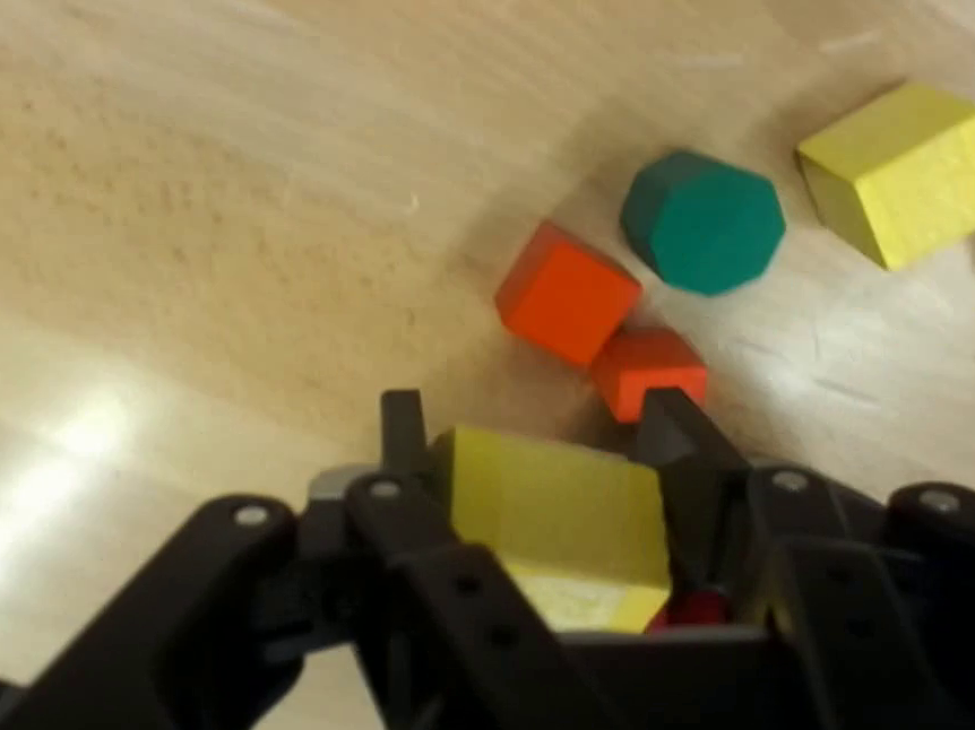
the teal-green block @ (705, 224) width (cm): 4.8
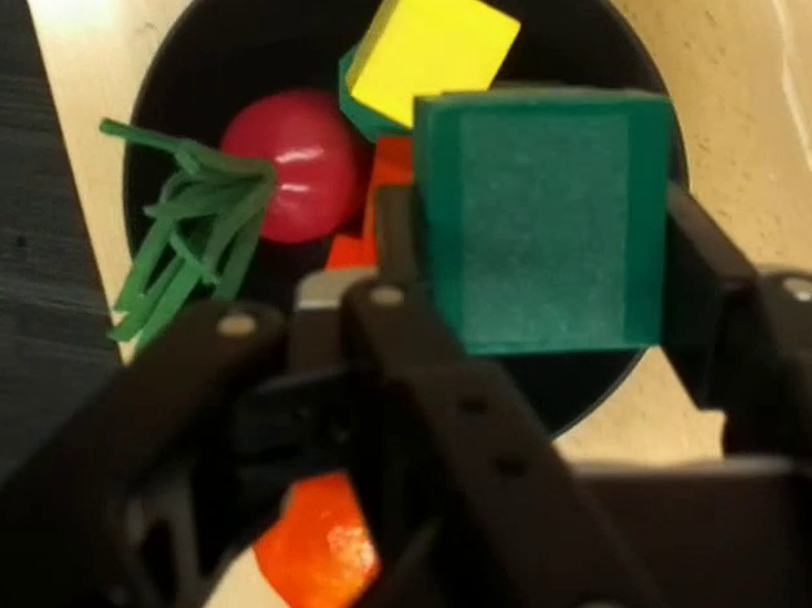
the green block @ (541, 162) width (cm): 3.9
